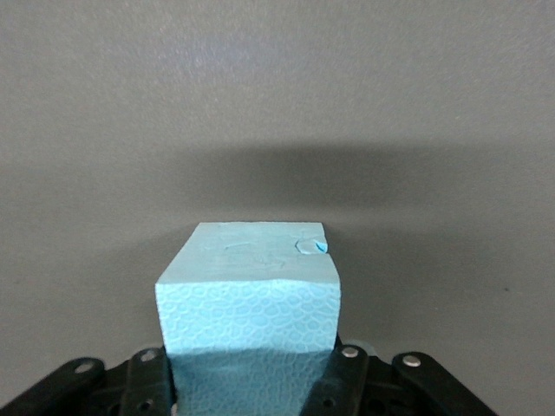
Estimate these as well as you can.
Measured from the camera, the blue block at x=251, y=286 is 0.103 metres away.
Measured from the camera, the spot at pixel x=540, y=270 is 0.172 metres away.
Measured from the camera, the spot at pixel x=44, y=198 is 0.159 metres away.
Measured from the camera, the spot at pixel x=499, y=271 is 0.172 metres away.
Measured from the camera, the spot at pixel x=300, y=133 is 0.152 metres away.
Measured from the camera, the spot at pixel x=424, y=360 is 0.107 metres away.
